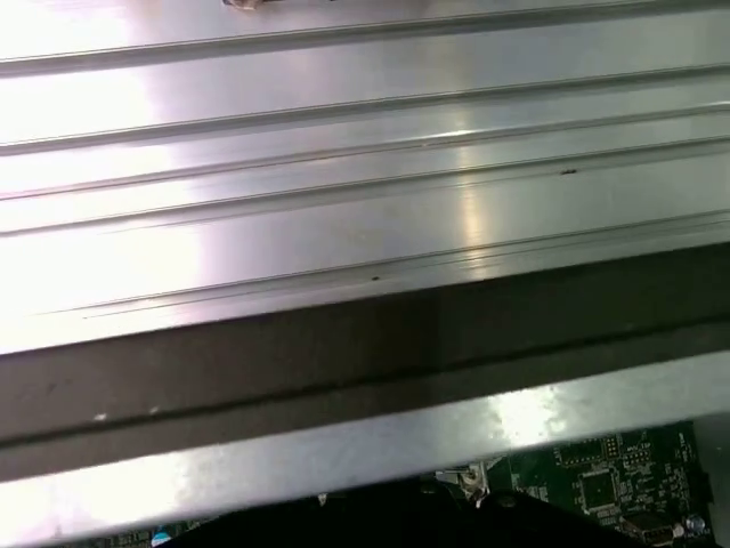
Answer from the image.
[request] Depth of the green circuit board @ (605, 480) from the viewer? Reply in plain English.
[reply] Its depth is about 200 millimeters.
